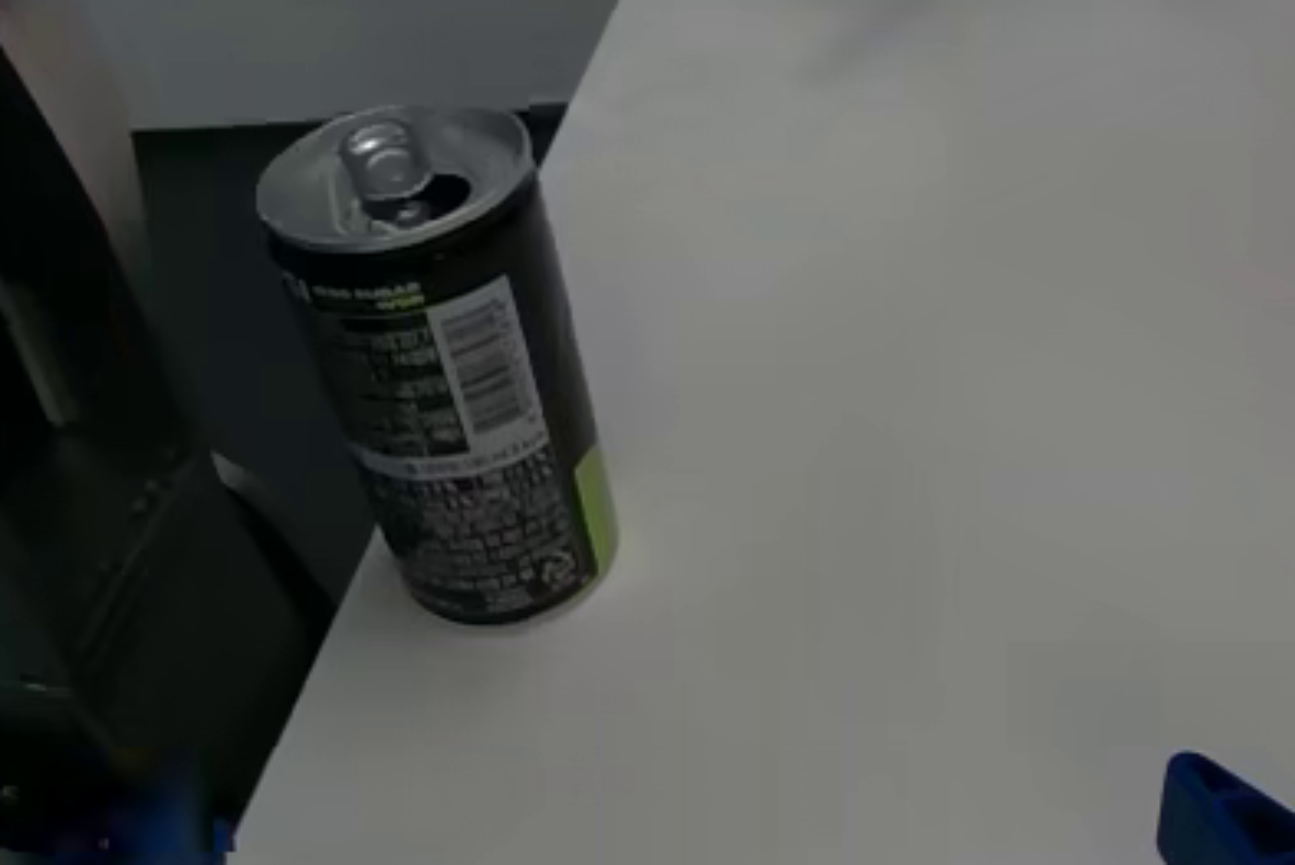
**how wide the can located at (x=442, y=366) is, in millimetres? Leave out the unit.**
49

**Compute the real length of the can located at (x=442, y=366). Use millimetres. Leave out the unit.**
109

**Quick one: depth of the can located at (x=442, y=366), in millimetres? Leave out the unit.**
237

